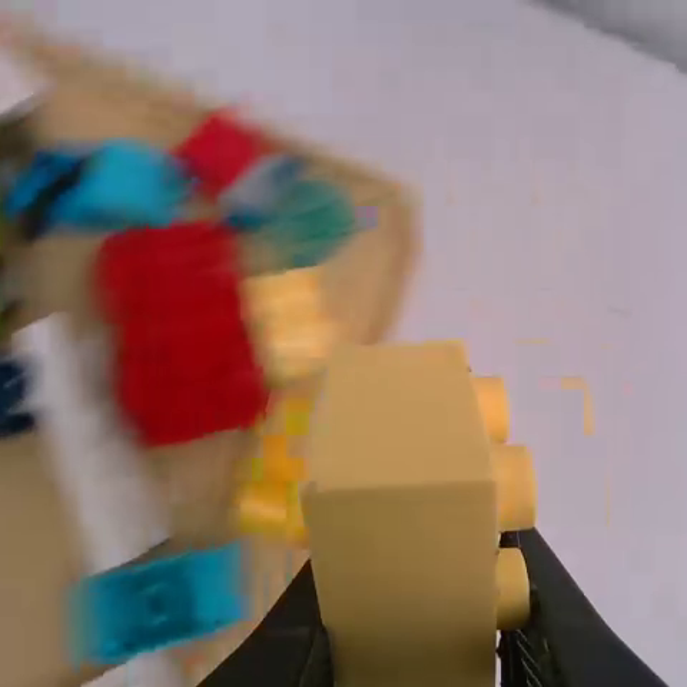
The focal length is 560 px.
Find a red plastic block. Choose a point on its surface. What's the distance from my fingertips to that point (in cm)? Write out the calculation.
Where the fingertips would meet: at (415, 551), depth ≈ 9.5 cm
Red plastic block: at (189, 375), depth ≈ 23.8 cm
Ahead = object depth - fingertip depth = 23.8 - 9.5 = 14.3 cm
Right of the fingertips ≈ -9.6 cm
Down from the fingertips ≈ -2.3 cm
Distance = sqrt(ahead^2 + right^2 + down^2) = sqrt(14.3^2 + (-9.6)^2 + (-2.3)^2) = 17.4 cm
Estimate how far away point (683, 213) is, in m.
0.35
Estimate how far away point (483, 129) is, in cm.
33.3
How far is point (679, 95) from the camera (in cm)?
37.4
